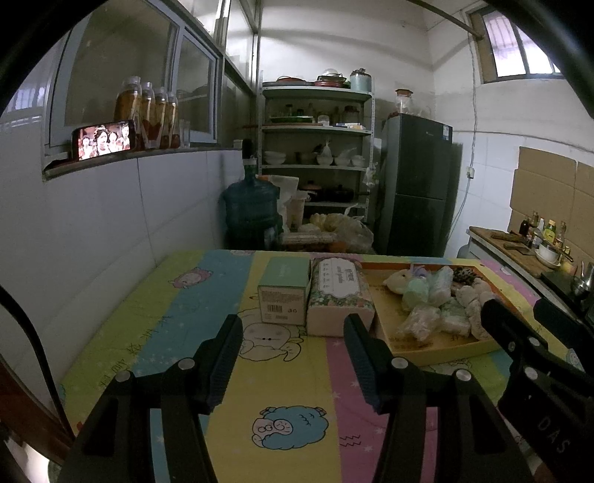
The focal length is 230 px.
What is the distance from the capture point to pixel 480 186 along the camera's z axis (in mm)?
1409

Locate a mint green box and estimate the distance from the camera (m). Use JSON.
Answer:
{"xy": [283, 293], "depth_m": 0.295}

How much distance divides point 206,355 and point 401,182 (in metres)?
2.015

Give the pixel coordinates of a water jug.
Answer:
[252, 207]

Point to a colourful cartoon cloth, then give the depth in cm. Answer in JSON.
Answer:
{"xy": [290, 389], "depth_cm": 22.2}

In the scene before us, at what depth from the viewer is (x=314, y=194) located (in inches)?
59.86

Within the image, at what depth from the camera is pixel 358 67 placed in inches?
65.26

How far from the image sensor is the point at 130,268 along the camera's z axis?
1.289ft

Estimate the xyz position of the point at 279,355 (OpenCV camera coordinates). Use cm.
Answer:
(-1.9, 12.1, 26.7)

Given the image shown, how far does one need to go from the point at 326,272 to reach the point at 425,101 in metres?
2.684

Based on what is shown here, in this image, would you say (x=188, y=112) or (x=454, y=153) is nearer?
(x=188, y=112)

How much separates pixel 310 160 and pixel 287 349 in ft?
6.415

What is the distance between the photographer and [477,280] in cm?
29.3

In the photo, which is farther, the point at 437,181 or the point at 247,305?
the point at 437,181

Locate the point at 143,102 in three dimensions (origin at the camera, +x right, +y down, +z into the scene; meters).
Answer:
(-0.348, -0.360, 0.342)

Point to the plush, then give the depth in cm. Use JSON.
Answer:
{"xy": [473, 297], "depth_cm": 26.8}

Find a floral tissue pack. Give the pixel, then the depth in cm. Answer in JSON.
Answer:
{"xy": [338, 297], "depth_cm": 28.3}

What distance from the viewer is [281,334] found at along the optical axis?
0.300m

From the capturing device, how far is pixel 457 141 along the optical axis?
1.586 m

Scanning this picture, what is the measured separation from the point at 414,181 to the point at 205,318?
77.41 inches

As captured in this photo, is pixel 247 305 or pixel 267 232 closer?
pixel 247 305

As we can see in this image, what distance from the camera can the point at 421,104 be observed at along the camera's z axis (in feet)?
5.896

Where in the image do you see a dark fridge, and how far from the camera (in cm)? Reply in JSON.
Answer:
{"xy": [415, 185], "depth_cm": 171.9}
